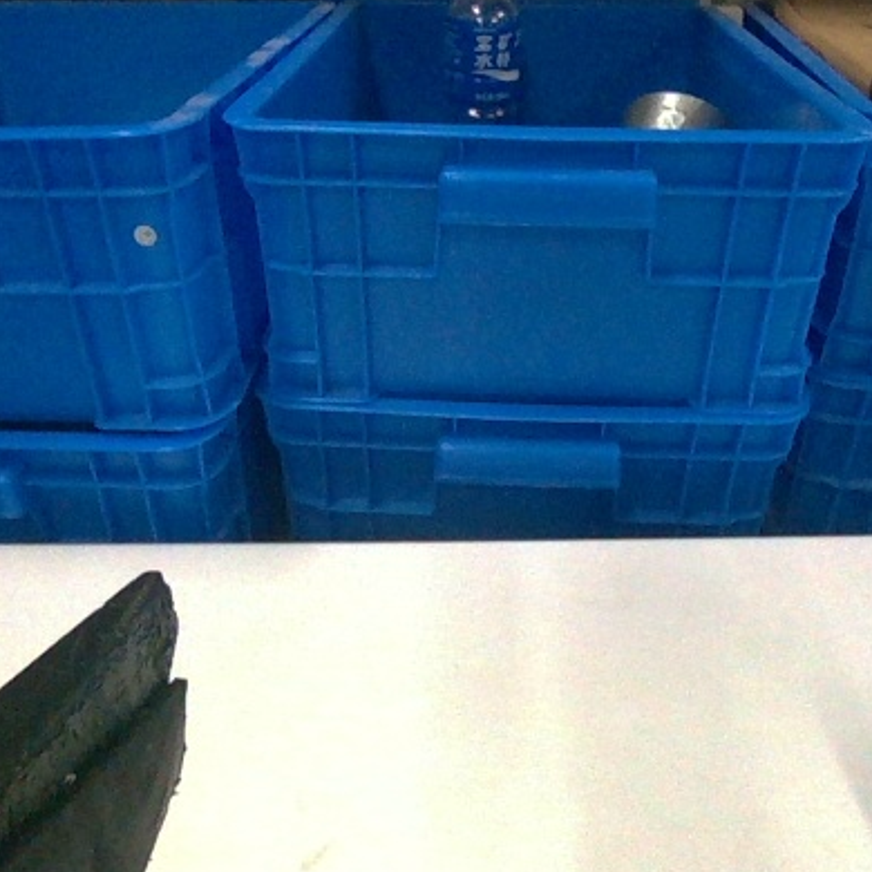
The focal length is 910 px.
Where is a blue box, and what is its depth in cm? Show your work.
Pixel: (569, 258)
Opposite edges: (251, 191), (841, 206)
Size in the image = sqrt((841 - 251)**2 + (206 - 191)**2) = 590 px
True size ~ 28.8 cm
Distance from the camera = focal length * true size / size in the image = 910 * 28.8 / 590 = 44.4 cm
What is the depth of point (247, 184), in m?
0.444
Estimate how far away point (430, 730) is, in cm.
38.2
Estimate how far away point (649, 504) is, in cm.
53.3
